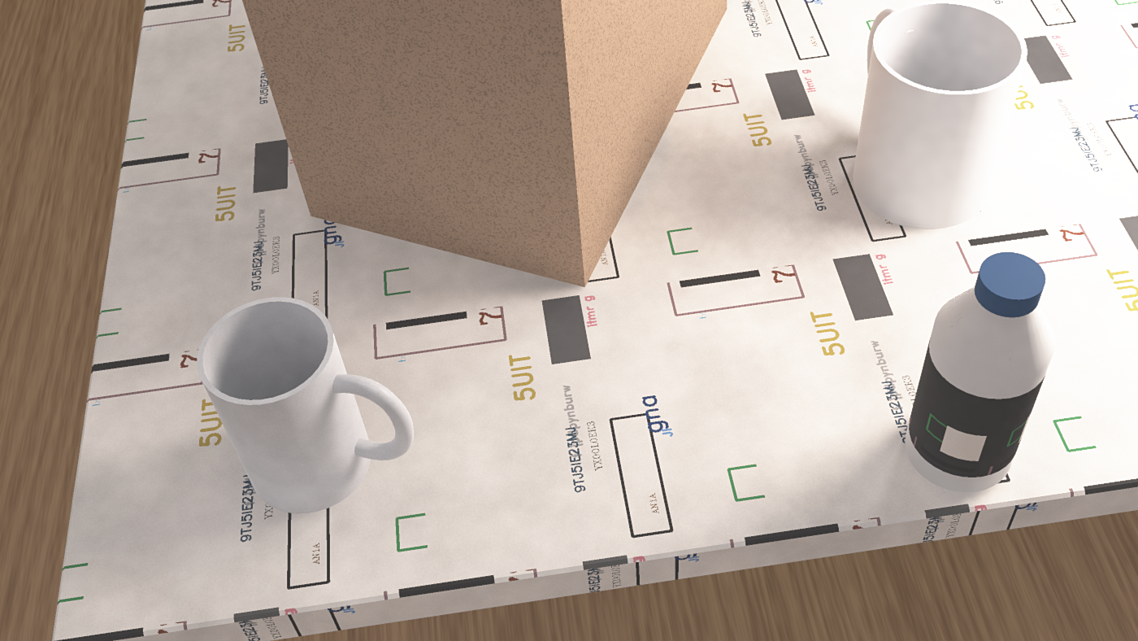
Relative to the camera, the bottle at (981, 377) sits at a depth of 601 millimetres.
The picture puts the mug at (305, 424) at a depth of 638 millimetres.
Between the point at (933, 382) and the point at (367, 272), the nearer to the camera turns out to be the point at (933, 382).
